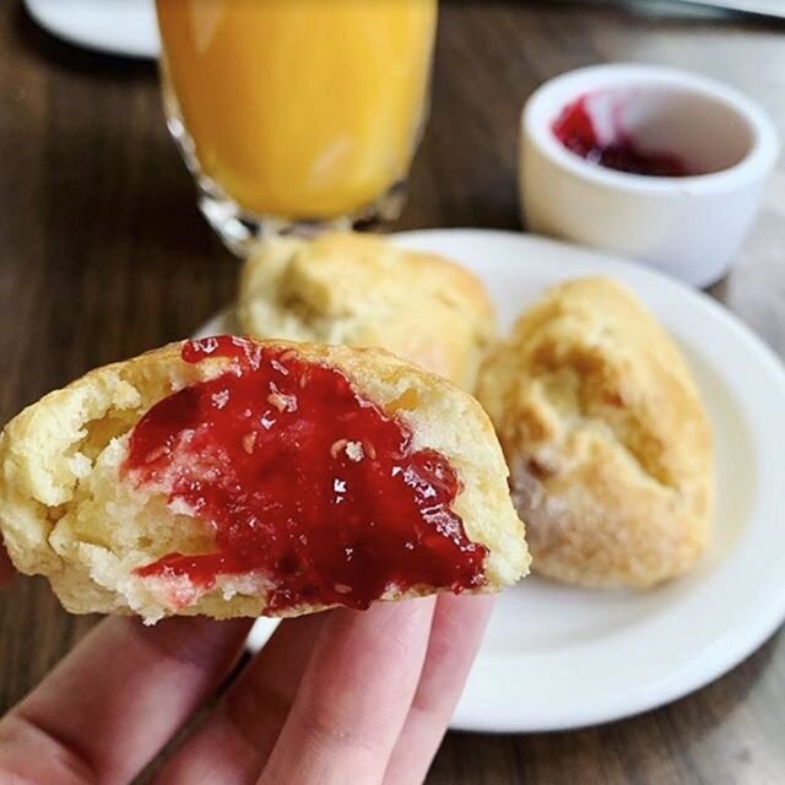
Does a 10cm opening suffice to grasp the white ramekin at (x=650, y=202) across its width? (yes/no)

yes

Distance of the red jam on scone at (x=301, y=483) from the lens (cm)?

30.5cm or so.

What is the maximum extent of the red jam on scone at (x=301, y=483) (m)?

I make the red jam on scone at (x=301, y=483) about 0.060m.

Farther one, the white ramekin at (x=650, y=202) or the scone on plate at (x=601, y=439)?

Farther: the white ramekin

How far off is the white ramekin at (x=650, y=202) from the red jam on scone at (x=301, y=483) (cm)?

I get 18.8cm.

